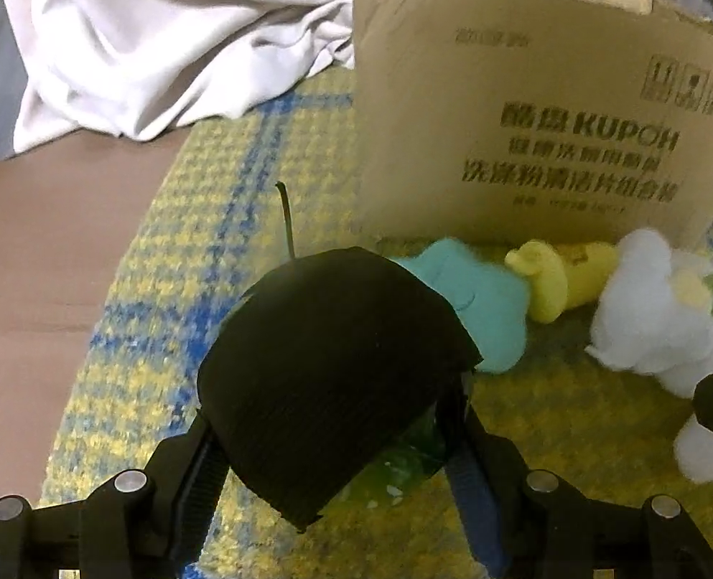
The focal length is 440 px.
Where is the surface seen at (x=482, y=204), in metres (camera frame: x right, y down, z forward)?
(0.069, -0.046, 0.232)

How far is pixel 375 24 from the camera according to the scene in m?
0.161

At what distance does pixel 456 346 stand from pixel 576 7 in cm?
16.1

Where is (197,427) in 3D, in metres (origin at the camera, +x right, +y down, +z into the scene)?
(-0.035, 0.031, 0.090)

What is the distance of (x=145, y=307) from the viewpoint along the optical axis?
0.238 metres

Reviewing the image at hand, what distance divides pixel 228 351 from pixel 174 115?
1.235ft

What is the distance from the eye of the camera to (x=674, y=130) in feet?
0.580

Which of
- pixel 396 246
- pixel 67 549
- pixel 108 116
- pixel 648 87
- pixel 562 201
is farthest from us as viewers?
pixel 108 116

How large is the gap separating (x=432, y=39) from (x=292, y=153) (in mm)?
192

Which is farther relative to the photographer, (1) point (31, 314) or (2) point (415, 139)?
(1) point (31, 314)

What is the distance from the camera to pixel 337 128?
0.361 metres

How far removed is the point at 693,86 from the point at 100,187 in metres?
0.432

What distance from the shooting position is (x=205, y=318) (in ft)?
0.758

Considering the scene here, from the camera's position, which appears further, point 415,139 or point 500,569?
point 415,139

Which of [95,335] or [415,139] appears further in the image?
[95,335]

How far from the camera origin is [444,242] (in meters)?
0.229

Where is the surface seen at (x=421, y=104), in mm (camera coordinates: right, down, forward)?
(30, -85, 189)

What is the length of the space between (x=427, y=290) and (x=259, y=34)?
1.347ft

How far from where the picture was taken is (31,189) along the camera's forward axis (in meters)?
0.352

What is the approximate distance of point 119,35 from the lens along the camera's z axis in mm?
316

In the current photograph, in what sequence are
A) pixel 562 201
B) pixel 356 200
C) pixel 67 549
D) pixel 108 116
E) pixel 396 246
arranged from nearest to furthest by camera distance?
pixel 67 549 < pixel 562 201 < pixel 396 246 < pixel 356 200 < pixel 108 116

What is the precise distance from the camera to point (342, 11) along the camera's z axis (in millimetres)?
412

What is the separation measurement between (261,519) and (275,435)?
114 mm
